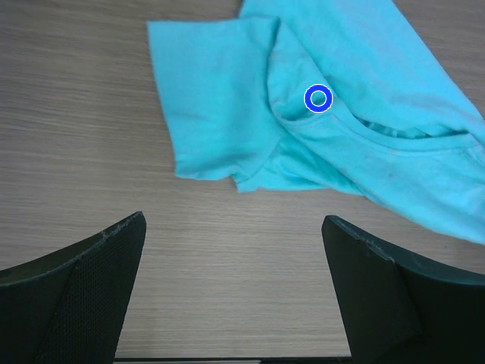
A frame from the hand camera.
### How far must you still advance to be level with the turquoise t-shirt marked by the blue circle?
That'd be 192mm.

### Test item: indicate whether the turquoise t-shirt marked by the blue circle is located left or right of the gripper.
Right, that's it.

